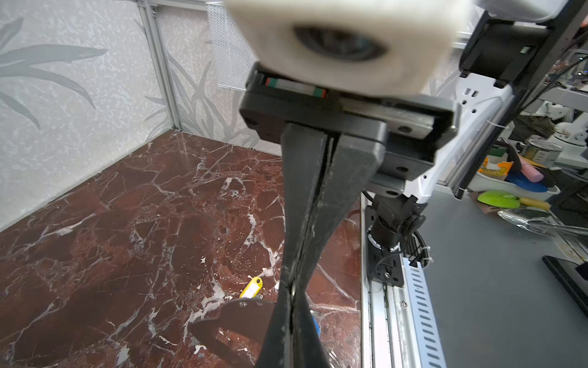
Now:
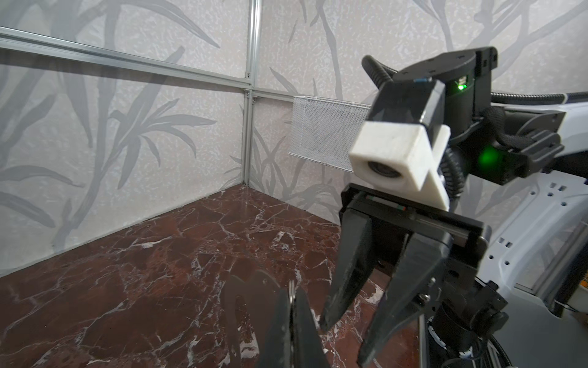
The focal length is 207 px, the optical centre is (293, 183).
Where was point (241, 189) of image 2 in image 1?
[173, 137]
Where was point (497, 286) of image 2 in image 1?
[417, 198]
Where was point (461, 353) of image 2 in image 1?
[391, 249]
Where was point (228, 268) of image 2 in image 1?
[175, 231]
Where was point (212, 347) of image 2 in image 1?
[174, 312]
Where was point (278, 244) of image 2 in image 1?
[227, 192]
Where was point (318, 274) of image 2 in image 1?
[271, 213]
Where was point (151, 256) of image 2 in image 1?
[75, 242]
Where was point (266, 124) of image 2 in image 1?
[182, 47]
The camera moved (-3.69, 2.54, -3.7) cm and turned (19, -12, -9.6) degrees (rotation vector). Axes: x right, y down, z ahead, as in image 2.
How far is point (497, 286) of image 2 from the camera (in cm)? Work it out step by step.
Match in image 1: (417, 198)
Lens distortion: small, but non-square pixels can throw off triangulation
Depth by eye ≈ 31.4 cm
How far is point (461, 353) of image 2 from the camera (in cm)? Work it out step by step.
Match in image 1: (391, 249)
Lens distortion: small, but non-square pixels can throw off triangulation
Depth by eye ≈ 36.5 cm
